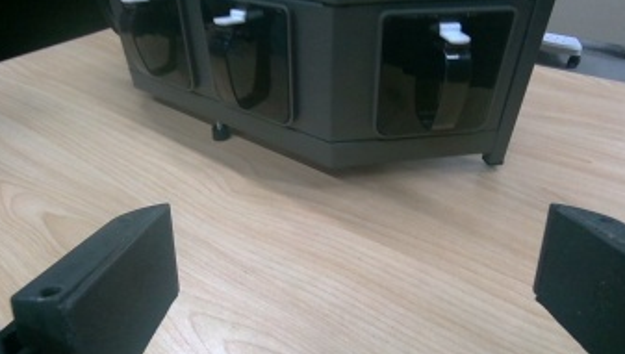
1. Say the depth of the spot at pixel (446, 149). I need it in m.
It's about 0.253 meters away.
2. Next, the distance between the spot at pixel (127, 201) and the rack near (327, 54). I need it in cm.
roughly 16.0 centimeters
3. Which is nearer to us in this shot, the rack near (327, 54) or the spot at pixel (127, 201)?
The rack near (327, 54) is closer.
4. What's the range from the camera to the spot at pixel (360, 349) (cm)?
Around 17.3 centimeters.
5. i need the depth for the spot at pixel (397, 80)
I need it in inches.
Close to 8.7 inches.
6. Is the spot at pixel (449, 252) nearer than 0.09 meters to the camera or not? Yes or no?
no
